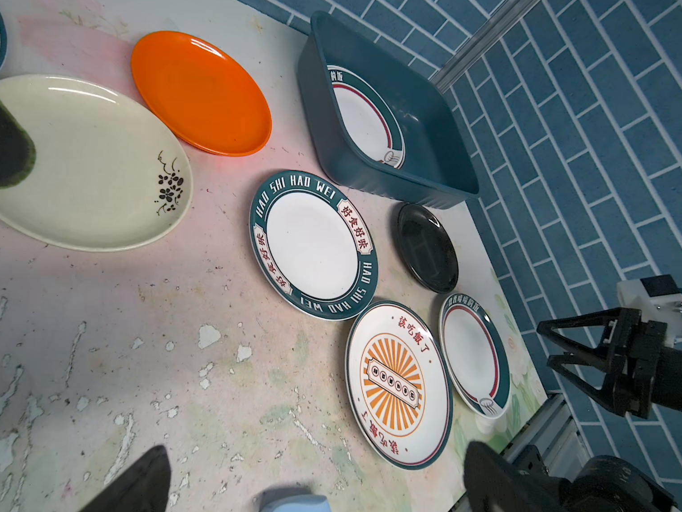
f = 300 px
For the longest reach from an image edge to the cream plate seen at (72, 162), should the arm enter from the left or right edge?
Right.

If someone blew on the cream plate seen at (72, 162) from the side facing away from the middle of the photo, which way would it drift in the image, right or left?
Right.

